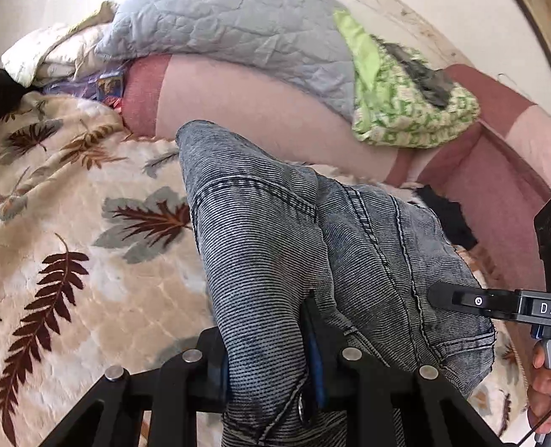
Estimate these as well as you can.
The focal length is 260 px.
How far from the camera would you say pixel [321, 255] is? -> About 124 millimeters.
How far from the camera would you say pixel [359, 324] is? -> About 115 millimeters.
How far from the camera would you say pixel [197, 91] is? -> About 463 millimeters.
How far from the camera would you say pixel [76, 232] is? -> About 245 millimeters.
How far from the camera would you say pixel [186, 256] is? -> About 287 millimeters.
